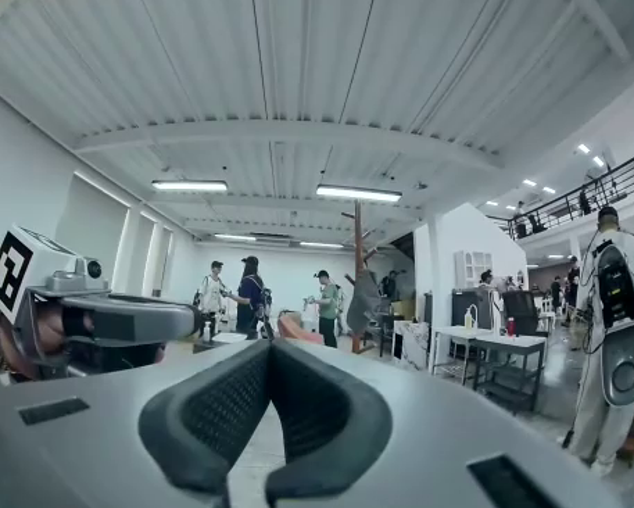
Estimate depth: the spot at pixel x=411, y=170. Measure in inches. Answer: 100 inches.
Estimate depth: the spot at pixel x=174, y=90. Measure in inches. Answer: 50 inches.
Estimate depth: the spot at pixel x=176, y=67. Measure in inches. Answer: 42 inches.
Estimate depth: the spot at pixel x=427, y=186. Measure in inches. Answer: 114 inches.
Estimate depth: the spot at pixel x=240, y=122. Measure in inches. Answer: 69 inches.
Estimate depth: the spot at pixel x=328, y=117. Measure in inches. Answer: 69 inches.
